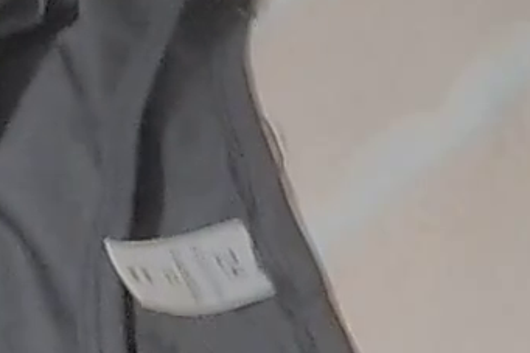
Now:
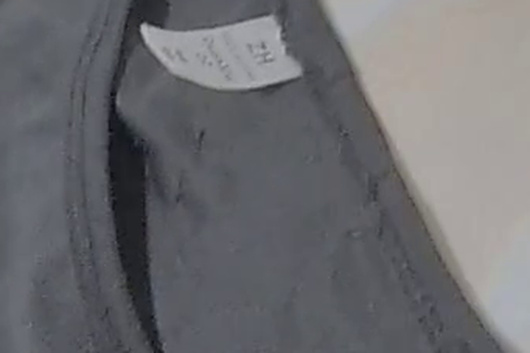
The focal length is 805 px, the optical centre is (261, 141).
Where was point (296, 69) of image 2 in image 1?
[266, 285]
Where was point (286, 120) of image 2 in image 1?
[258, 342]
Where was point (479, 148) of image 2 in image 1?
out of view
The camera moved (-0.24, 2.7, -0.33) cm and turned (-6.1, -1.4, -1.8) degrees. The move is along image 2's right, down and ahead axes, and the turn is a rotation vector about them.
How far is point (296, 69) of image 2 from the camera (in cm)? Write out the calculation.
Same point in image 1: (266, 285)
Lens distortion: small
With the camera's turn undone = (266, 285) rotated by (6.1, 1.4, 1.8) degrees = (282, 198)
Parallax in y = 198 − 69 = 129 px
Pixels from centre = 198 − 141 = 57 px
Depth = (focal length × move down − pixels from centre × move ahead) ÷ parallax = (805 × 2.7 − 57 × (-0.33)) ÷ 129 = (2173.5 − (-18.81)) ÷ 129 = 2192.31 ÷ 129 = 17.0 cm
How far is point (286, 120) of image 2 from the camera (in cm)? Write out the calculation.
Same point in image 1: (258, 342)
Lens distortion: small
With the camera's turn undone = (258, 342) rotated by (6.1, 1.4, 1.8) degrees = (273, 253)
Parallax in y = 253 − 120 = 133 px
Pixels from centre = 253 − 141 = 112 px
Depth = (focal length × move down − pixels from centre × move ahead) ÷ parallax = (805 × 2.7 − 112 × (-0.33)) ÷ 133 = (2173.5 − (-36.96)) ÷ 133 = 2210.46 ÷ 133 = 16.6 cm
